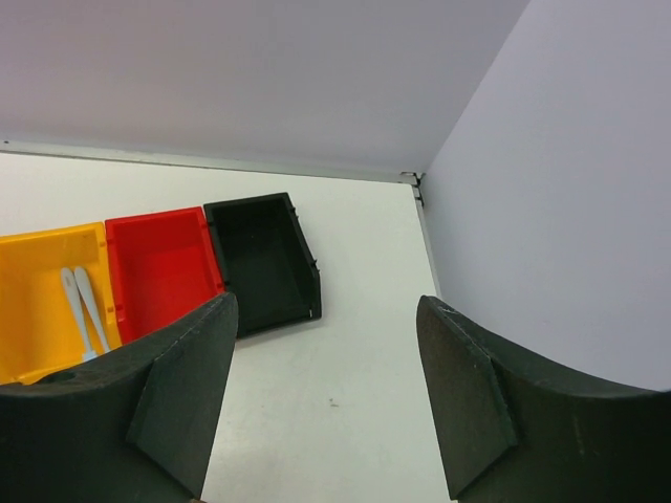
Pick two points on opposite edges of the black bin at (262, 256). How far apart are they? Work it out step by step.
True span ≈ 18.0 cm
Opposite edges: (250, 198), (283, 324)
Span in the image = √((283 - 250)² + (324 - 198)²) = 130 px
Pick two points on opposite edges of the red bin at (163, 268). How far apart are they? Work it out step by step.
True span ≈ 12.2 cm
Opposite edges: (111, 282), (218, 266)
Span in the image = √((218 - 111)² + (282 - 266)²) = 108 px
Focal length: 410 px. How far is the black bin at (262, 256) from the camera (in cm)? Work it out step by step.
Depth = focal length × true span / span in the image = 410 × 18.0 / 130 = 56.8 cm
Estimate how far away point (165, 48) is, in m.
0.541
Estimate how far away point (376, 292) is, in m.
0.631
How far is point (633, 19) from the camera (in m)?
0.385
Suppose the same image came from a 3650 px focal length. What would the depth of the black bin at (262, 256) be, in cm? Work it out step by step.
Depth = focal length × true span / span in the image = 3650 × 18.0 / 130 = 505.4 cm
